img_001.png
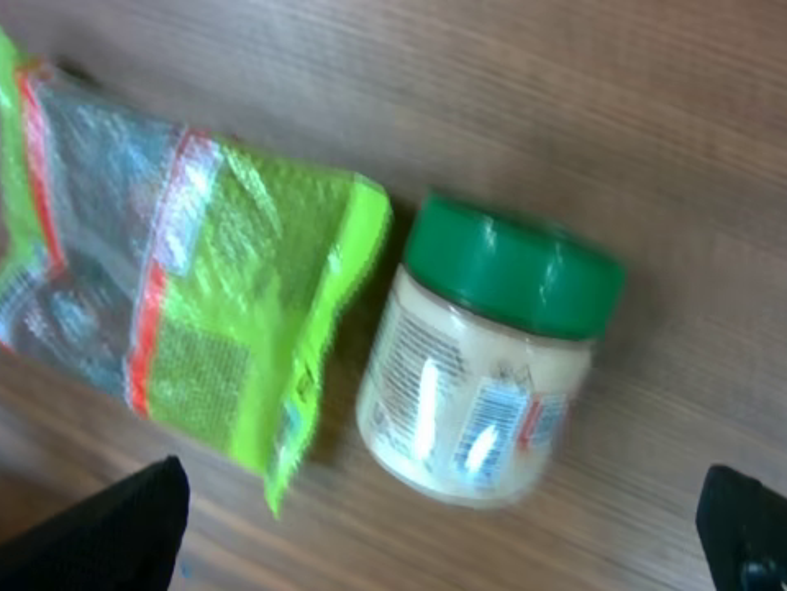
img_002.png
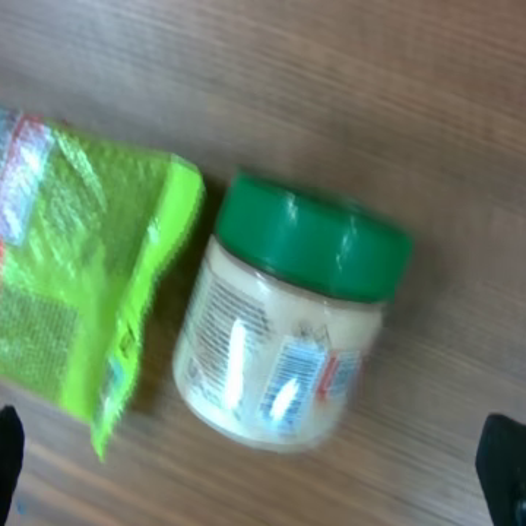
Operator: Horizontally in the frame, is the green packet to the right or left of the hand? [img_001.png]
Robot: left
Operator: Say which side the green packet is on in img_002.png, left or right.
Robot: left
